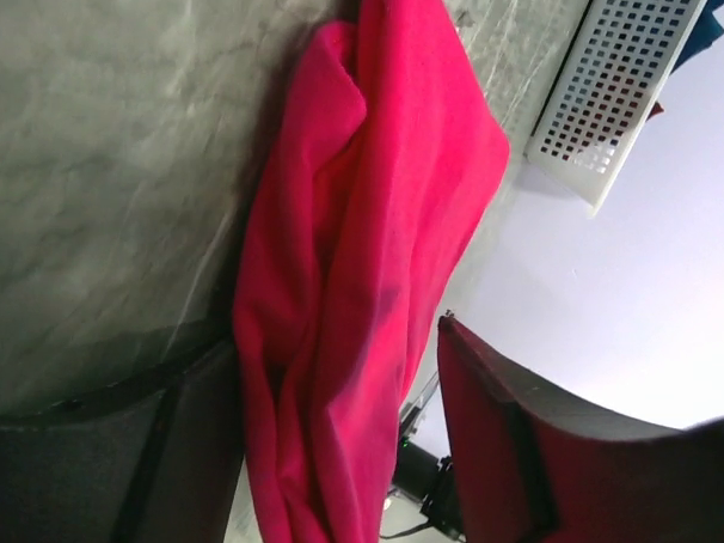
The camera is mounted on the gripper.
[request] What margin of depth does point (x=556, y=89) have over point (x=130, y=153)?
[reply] Roughly 46.4 centimeters.
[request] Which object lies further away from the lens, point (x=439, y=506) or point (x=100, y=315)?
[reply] Point (x=439, y=506) is more distant.
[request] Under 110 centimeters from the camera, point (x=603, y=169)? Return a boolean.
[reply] True
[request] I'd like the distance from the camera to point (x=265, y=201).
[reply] Depth: 11.5 centimeters.
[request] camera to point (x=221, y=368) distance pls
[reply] Roughly 10.9 centimeters from the viewpoint.
